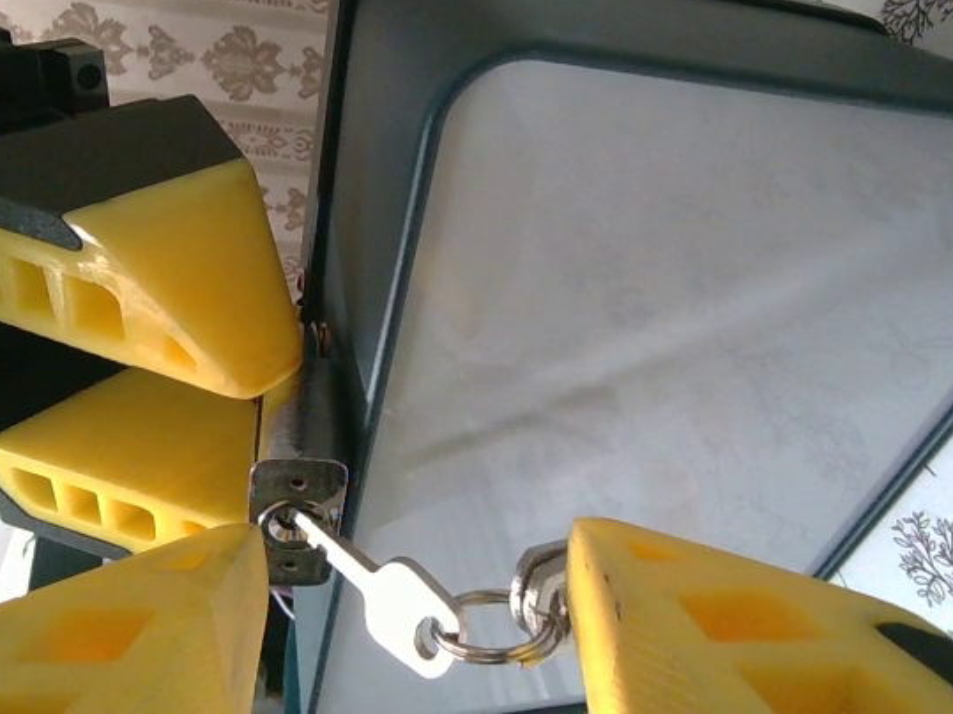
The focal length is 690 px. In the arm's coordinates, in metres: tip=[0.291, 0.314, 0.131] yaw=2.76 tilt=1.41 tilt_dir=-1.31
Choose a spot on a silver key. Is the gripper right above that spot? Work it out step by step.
Silver key: at (400, 594)
Spot straight below the gripper: (539, 553)
Gap right in the picture ≈ -0.010 m
Gap up in the picture ≈ -0.004 m
Picture right, in the arm's axes = (cos(yaw), sin(yaw)) = (cos(2.76), sin(2.76)) = (-0.928, 0.372)
Picture up, in the arm's axes = (-sin(yaw), cos(yaw)) = (-0.372, -0.928)
Move = gap right × picture right + gap up × picture up = -0.010 × (-0.928, 0.372) + (-0.004) × (-0.372, -0.928) = (0.011, 0.000) m
Goal = tip + move = (0.291, 0.314) + (0.011, 0.000) = (0.302, 0.314) m
Length of the move = √(0.011² + 0.000²) = 0.011 m
Lined up (within 0.02 m)? 0.011 < 0.02, so yes
